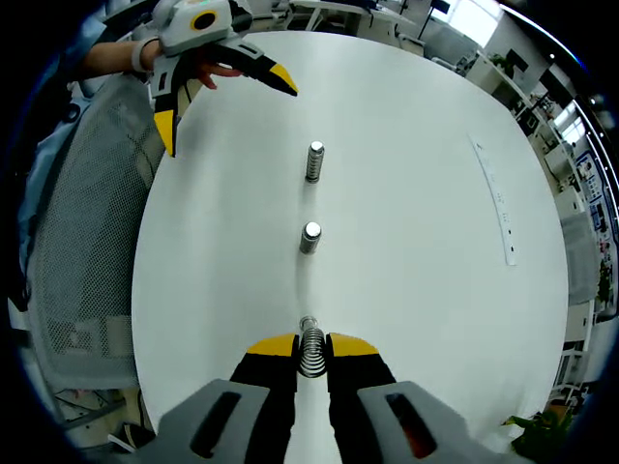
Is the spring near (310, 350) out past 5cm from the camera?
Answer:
Yes
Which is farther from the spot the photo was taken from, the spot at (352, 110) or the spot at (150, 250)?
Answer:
spot at (352, 110)
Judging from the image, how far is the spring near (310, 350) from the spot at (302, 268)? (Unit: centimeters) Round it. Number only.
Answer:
11
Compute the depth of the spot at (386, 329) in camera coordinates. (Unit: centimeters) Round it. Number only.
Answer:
20
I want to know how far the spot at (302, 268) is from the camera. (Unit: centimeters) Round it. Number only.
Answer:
21
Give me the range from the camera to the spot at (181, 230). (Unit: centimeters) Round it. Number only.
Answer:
21
